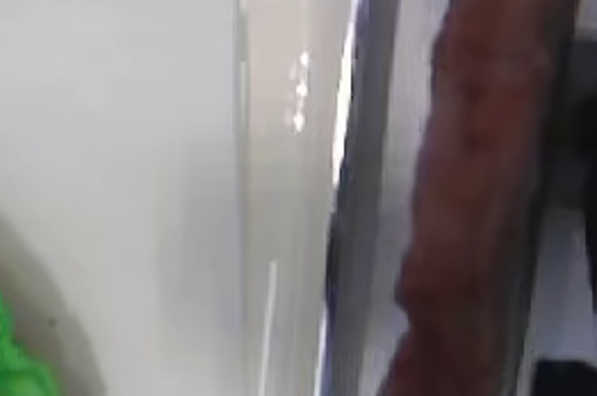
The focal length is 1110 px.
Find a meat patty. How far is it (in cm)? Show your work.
Location: (509, 26)
Opposite edges: (416, 189), (531, 209)
Span in the image = sqrt((531 - 416)^2 + (209 - 189)^2) = 117 px
Actual span ≈ 1.5 cm
Distance from the camera = focal length * actual span / span in the image = 1110 * 1.5 / 117 = 14.2 cm
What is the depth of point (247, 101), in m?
0.233
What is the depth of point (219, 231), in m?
0.238
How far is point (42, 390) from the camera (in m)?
0.228
